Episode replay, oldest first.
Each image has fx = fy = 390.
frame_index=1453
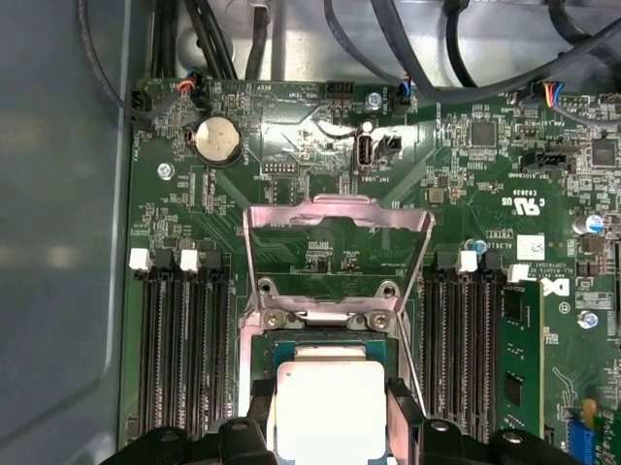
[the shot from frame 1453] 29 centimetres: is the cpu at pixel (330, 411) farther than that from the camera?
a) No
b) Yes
a
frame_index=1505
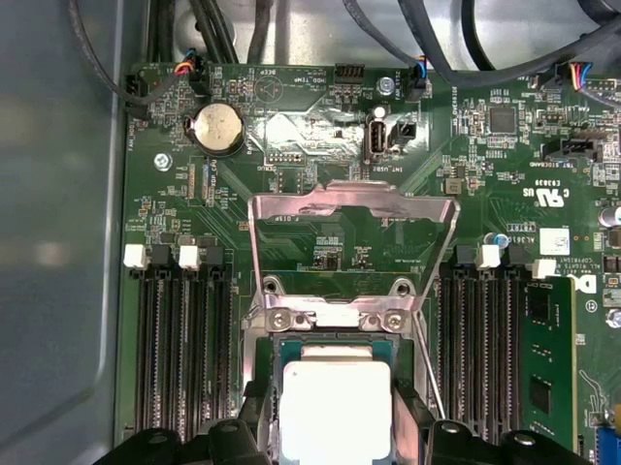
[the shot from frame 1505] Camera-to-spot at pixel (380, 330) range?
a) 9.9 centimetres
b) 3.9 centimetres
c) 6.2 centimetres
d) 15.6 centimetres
d
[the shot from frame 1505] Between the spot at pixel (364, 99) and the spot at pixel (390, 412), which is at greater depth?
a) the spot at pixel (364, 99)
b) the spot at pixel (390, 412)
a
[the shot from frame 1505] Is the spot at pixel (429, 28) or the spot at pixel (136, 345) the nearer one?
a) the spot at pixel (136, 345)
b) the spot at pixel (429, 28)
b
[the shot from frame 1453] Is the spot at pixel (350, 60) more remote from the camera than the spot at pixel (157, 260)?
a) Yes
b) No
a
